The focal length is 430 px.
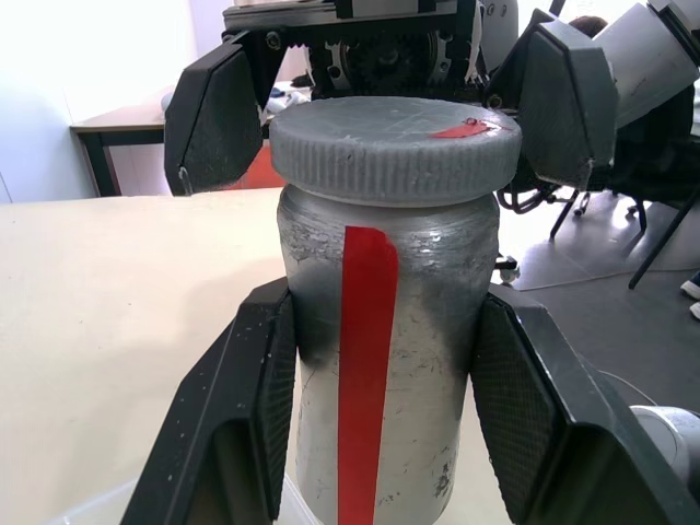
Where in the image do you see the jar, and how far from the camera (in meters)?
(377, 362), 0.079 meters

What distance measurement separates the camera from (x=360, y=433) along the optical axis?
0.286 feet

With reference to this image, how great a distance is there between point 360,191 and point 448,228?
16 millimetres

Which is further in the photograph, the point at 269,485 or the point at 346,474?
the point at 346,474

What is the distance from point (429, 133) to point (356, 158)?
13mm

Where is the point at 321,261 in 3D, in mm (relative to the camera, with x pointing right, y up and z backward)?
(-5, 0, -75)

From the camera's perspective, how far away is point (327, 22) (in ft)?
0.410

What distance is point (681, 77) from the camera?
0.252 m

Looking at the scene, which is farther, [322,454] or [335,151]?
[322,454]

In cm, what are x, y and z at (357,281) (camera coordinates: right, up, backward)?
(0.1, -0.3, -7.3)

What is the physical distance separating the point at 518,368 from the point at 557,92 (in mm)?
56

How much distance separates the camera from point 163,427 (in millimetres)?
61

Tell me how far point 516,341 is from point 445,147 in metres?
0.034

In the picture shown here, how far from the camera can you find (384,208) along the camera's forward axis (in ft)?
0.228

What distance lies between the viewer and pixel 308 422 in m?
0.096

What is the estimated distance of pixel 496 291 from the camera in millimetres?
86

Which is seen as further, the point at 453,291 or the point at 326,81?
the point at 326,81

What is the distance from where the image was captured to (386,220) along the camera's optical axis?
0.069 meters
